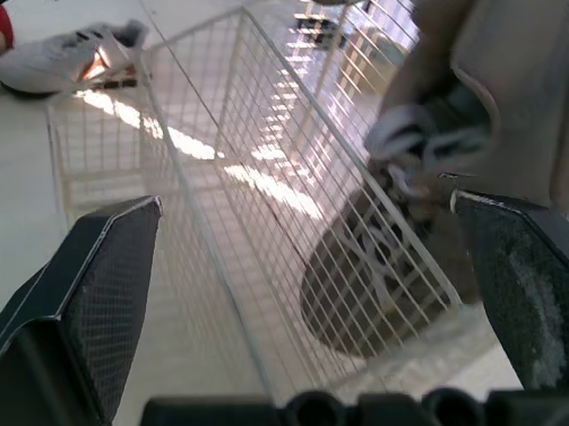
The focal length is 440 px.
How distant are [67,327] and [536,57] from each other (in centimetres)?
13.1

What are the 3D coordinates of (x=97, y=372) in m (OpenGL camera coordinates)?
(-0.029, -0.025, -0.068)

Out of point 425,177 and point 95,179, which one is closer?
point 425,177

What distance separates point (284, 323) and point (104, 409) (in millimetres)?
292

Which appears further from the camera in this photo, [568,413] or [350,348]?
[350,348]

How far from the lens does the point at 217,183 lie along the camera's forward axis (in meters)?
0.426

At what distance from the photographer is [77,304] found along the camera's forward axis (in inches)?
2.48

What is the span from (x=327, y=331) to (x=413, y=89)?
0.581 feet

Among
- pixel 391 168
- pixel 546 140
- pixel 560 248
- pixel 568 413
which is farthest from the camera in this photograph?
pixel 391 168

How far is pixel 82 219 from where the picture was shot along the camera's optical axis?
3.01 inches

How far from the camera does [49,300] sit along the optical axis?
0.061 meters

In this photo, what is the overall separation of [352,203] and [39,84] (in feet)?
1.190

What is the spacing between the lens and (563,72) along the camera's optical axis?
0.400 ft

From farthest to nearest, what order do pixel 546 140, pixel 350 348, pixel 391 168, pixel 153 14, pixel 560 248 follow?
pixel 153 14 > pixel 350 348 > pixel 391 168 > pixel 546 140 > pixel 560 248

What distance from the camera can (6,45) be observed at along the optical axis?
461 mm

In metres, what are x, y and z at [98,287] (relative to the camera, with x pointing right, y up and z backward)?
(-0.029, -0.012, -0.069)

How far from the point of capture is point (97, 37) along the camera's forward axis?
45.2 centimetres

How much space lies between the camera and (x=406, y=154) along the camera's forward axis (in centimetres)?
17.7

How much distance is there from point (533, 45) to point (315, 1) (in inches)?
5.78

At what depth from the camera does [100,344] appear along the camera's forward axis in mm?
69

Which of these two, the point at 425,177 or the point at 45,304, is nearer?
the point at 45,304

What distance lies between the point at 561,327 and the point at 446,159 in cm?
10.7

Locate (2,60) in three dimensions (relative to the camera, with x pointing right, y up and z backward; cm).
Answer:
(-28.7, 15.5, -43.3)
